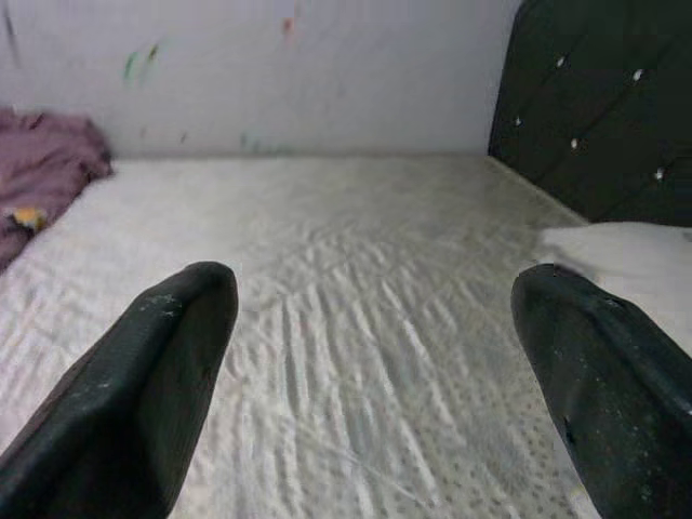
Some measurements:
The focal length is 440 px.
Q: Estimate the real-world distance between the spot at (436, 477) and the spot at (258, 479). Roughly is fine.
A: 0.20m.
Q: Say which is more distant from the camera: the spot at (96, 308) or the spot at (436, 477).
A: The spot at (96, 308).
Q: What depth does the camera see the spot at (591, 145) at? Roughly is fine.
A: 1.09m.
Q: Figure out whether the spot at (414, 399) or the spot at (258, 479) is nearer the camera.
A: The spot at (258, 479).
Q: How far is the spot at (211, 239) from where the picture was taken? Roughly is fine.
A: 0.95m.
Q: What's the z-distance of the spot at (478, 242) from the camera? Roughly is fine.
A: 1.00m.
